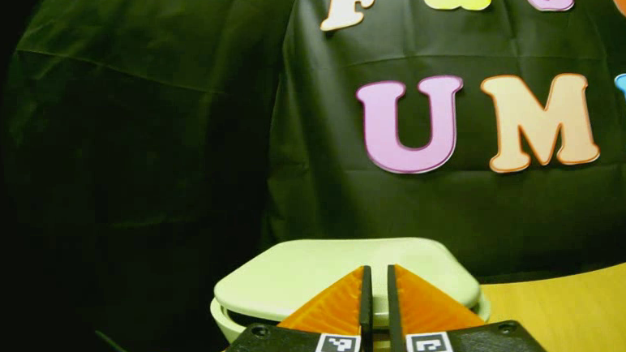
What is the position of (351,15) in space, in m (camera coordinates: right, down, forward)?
(0.098, -0.621, 0.712)

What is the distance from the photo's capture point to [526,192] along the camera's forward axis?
0.50 m

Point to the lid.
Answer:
[283,272]

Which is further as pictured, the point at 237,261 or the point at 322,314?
the point at 237,261

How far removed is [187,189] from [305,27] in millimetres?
751

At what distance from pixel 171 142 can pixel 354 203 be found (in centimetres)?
56.1

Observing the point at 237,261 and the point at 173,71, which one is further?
the point at 237,261

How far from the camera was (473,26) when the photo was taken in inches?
20.13

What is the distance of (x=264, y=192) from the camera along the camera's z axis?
34.72 inches

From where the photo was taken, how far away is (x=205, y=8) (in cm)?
54.0

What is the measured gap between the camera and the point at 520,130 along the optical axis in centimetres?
48.4

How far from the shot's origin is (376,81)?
0.69 metres

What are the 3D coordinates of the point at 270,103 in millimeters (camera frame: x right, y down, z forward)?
(-157, -277, 854)

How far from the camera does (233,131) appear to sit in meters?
0.73

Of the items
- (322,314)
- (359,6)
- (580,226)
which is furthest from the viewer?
(359,6)

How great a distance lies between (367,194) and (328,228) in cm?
20.8

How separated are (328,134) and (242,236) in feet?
1.53

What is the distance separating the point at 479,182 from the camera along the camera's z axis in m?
0.57
